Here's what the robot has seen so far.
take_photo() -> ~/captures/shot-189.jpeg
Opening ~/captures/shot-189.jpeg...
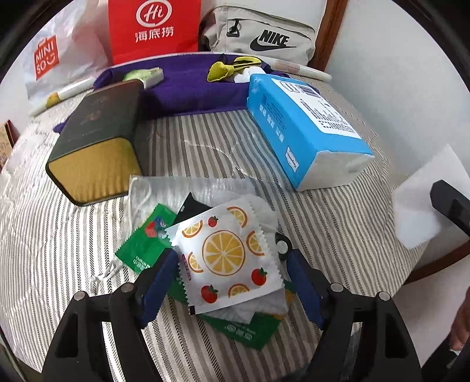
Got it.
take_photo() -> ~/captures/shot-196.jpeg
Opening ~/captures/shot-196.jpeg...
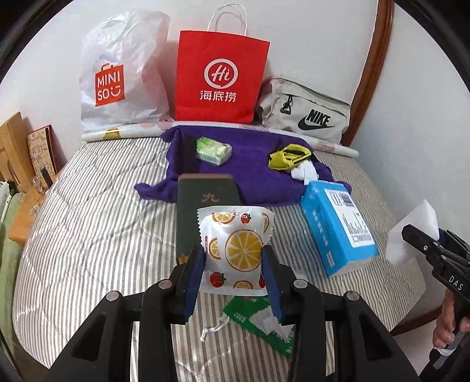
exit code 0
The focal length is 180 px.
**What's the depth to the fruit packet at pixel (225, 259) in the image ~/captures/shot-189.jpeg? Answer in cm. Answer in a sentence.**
The depth at the fruit packet at pixel (225, 259) in the image ~/captures/shot-189.jpeg is 10.8 cm.

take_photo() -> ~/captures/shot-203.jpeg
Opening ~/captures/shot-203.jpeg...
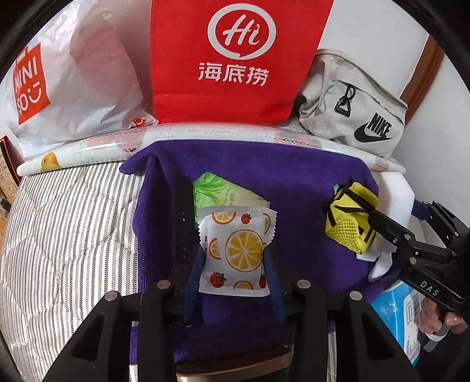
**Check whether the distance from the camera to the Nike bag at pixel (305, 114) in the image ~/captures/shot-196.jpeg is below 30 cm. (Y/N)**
N

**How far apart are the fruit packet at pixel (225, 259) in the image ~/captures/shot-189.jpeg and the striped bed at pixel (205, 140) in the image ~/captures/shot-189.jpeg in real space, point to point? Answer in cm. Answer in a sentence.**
The distance separating the fruit packet at pixel (225, 259) in the image ~/captures/shot-189.jpeg and the striped bed at pixel (205, 140) in the image ~/captures/shot-189.jpeg is roughly 13.3 cm.

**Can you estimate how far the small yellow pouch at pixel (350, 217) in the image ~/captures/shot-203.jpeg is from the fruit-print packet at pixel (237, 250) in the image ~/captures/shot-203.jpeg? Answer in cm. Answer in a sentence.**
The direct distance between the fruit-print packet at pixel (237, 250) in the image ~/captures/shot-203.jpeg and the small yellow pouch at pixel (350, 217) in the image ~/captures/shot-203.jpeg works out to 14.3 cm.

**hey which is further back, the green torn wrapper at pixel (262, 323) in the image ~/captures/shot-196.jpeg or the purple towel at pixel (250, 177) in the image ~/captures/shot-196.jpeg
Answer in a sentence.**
Comparing how far the green torn wrapper at pixel (262, 323) in the image ~/captures/shot-196.jpeg and the purple towel at pixel (250, 177) in the image ~/captures/shot-196.jpeg are from the camera, the farther is the purple towel.

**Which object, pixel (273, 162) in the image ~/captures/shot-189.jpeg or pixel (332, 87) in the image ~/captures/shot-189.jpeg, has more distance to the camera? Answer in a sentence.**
Of pixel (273, 162) in the image ~/captures/shot-189.jpeg and pixel (332, 87) in the image ~/captures/shot-189.jpeg, the one farther from the camera is pixel (332, 87) in the image ~/captures/shot-189.jpeg.

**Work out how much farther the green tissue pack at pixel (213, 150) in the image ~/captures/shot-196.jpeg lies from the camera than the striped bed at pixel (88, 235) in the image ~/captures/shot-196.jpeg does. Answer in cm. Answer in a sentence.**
Depth-wise, the green tissue pack at pixel (213, 150) in the image ~/captures/shot-196.jpeg exceeds the striped bed at pixel (88, 235) in the image ~/captures/shot-196.jpeg by 13.0 cm.

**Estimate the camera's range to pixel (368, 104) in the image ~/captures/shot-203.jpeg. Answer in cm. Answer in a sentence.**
The camera sees pixel (368, 104) in the image ~/captures/shot-203.jpeg at a depth of 22.8 cm.

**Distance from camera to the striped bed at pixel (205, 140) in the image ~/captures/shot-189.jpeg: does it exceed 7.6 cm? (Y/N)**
Y

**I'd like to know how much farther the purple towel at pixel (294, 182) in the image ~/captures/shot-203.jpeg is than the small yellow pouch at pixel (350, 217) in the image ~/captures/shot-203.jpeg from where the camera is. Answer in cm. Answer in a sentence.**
The range offset of the purple towel at pixel (294, 182) in the image ~/captures/shot-203.jpeg beyond the small yellow pouch at pixel (350, 217) in the image ~/captures/shot-203.jpeg is 5.7 cm.

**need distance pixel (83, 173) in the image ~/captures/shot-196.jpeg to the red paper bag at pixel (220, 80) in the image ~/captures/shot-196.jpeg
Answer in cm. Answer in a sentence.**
Measured point to point, pixel (83, 173) in the image ~/captures/shot-196.jpeg and the red paper bag at pixel (220, 80) in the image ~/captures/shot-196.jpeg are 39.5 cm apart.

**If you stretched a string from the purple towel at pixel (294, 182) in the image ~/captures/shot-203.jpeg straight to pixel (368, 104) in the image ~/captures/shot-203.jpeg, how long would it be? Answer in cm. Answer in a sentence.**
The actual distance between the purple towel at pixel (294, 182) in the image ~/captures/shot-203.jpeg and pixel (368, 104) in the image ~/captures/shot-203.jpeg is close to 23.9 cm.

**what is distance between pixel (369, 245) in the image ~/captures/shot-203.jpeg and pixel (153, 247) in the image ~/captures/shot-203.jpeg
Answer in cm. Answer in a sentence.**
Between pixel (369, 245) in the image ~/captures/shot-203.jpeg and pixel (153, 247) in the image ~/captures/shot-203.jpeg, the distance is 22.5 cm.

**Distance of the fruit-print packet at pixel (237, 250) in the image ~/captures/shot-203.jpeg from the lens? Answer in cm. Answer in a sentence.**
The picture puts the fruit-print packet at pixel (237, 250) in the image ~/captures/shot-203.jpeg at a depth of 11.6 cm.

